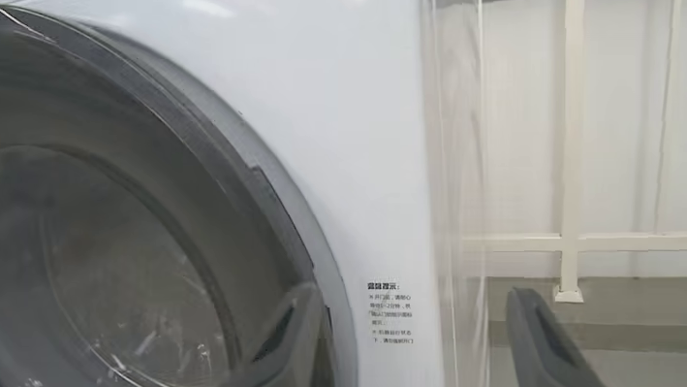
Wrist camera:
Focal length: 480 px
The camera sees the white railing located at (x=576, y=116) at a depth of 961 mm.
Looking through the camera, the surface at (x=673, y=301) is about 1012 mm away.
Going straight from the surface at (x=29, y=168) to the surface at (x=668, y=53) covers 1071 mm.
